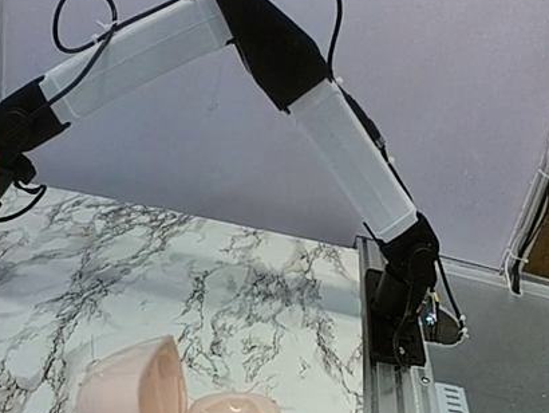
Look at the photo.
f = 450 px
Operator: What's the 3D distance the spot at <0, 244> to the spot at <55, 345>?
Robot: About 237 millimetres.
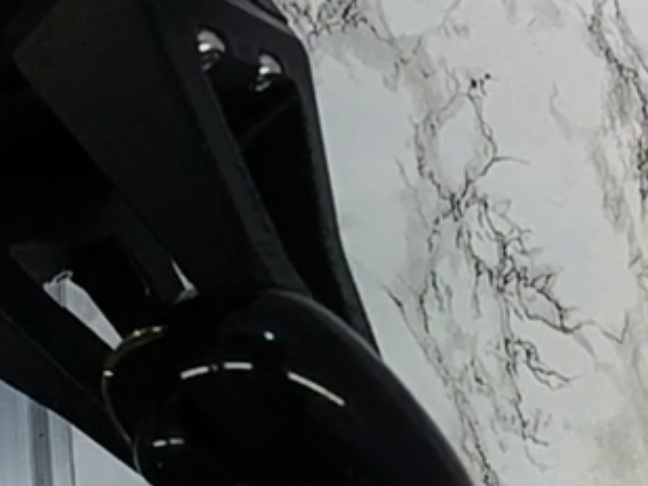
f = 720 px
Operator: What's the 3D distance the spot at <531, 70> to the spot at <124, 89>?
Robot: About 341 millimetres.
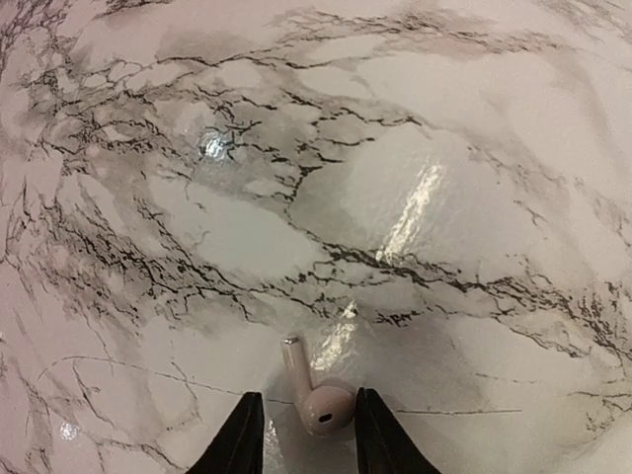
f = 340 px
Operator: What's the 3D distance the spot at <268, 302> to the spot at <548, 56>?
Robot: About 143 millimetres.
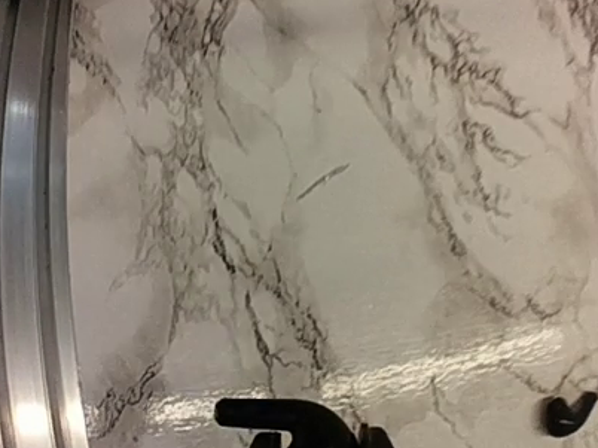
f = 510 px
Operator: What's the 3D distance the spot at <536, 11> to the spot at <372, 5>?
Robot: About 101 millimetres.
